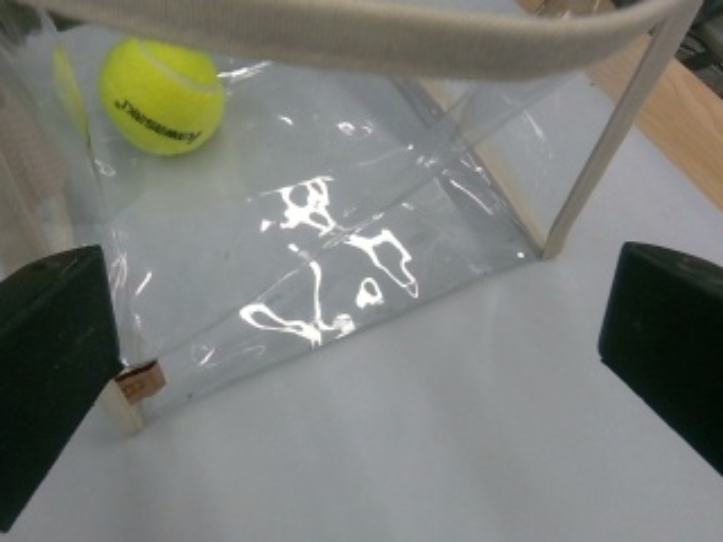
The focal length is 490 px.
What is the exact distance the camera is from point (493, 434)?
0.246 meters

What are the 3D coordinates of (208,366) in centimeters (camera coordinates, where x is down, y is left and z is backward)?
(4.9, 7.7, -24.4)

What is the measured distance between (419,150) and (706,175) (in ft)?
0.651

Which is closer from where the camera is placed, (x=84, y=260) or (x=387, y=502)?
(x=84, y=260)

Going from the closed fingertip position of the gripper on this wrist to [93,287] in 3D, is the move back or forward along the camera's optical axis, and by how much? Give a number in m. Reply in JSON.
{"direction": "back", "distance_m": 0.035}

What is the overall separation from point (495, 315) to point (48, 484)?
23.6cm

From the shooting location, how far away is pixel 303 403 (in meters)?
0.243

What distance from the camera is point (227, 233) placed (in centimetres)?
27.7

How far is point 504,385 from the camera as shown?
0.844 ft

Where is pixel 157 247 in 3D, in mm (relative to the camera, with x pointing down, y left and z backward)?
(-13, 115, -268)

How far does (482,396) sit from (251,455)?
0.118m

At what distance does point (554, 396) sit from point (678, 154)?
21.2 cm

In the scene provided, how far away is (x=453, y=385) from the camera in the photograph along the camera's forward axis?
0.255 meters

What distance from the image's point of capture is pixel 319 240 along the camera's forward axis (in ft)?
0.922

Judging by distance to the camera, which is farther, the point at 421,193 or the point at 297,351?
the point at 421,193

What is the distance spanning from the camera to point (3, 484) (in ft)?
0.185

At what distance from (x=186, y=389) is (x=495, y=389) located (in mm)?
156

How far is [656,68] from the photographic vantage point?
8.05 inches

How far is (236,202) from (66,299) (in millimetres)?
223

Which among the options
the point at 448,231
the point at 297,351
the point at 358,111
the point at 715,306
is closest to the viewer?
the point at 715,306

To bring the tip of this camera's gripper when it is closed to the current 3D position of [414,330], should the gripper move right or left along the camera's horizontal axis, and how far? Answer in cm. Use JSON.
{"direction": "right", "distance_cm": 2.8}

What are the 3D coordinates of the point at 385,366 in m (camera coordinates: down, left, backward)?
(0.049, -0.012, -0.255)

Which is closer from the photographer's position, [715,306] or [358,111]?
[715,306]

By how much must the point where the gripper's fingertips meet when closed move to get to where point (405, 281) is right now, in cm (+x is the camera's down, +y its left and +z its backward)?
(-0.1, -2.4, -16.3)

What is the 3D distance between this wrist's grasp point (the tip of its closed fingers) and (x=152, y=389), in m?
0.139

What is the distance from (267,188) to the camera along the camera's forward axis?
0.293 meters

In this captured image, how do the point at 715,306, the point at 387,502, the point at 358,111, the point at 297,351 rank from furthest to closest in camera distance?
the point at 358,111, the point at 297,351, the point at 387,502, the point at 715,306
